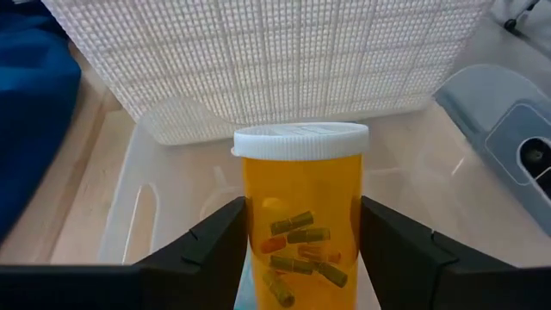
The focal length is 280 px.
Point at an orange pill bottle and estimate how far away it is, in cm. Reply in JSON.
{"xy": [301, 156], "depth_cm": 8.2}
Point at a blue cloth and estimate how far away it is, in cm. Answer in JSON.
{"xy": [26, 108], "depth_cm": 21.5}
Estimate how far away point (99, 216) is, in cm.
19.9
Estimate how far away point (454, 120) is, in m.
0.239
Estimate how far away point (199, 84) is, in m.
0.192
